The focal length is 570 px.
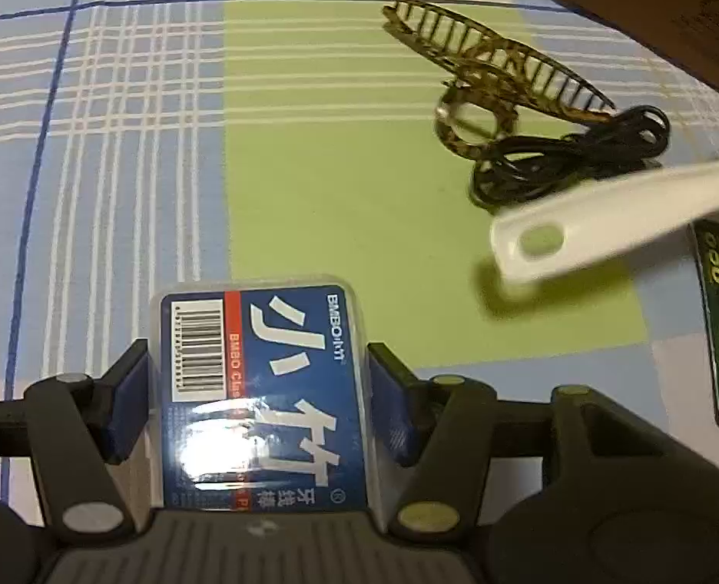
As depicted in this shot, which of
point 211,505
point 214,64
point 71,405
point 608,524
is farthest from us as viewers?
point 214,64

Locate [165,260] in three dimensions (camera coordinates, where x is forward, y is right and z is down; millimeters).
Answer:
(177, -62, -9)

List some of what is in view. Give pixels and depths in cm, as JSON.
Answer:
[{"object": "blue floss-pick box", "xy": [264, 386], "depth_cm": 12.2}, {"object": "bench", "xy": [150, 126], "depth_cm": 19.6}, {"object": "white plastic rice spoon", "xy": [680, 186], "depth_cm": 17.6}]

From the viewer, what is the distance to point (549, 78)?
0.23m

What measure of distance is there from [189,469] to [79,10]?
211mm

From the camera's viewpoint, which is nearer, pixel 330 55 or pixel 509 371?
pixel 509 371

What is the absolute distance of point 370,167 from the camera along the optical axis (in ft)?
0.66

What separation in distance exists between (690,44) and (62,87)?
0.30 metres

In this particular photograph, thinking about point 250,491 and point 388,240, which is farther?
point 388,240

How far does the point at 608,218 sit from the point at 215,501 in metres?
0.14

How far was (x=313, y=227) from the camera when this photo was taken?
190mm

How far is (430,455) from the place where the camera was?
0.08 meters

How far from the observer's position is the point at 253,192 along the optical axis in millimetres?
191

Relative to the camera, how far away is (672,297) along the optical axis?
0.657 feet

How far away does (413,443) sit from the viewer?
0.346 feet

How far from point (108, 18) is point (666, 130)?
9.73 inches

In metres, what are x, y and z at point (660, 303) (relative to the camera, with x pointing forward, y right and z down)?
(0.198, 0.116, 0.008)

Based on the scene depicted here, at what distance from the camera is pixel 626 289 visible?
0.20m
